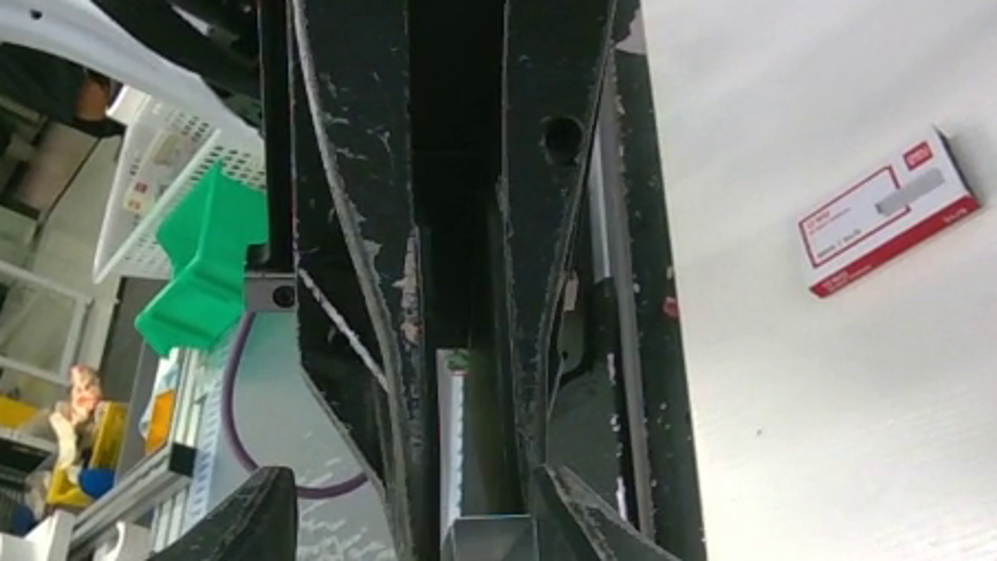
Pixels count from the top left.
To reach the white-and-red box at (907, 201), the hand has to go right.
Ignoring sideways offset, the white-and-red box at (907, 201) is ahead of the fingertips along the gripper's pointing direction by 7.9 in.
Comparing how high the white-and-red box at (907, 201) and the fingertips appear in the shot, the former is higher.
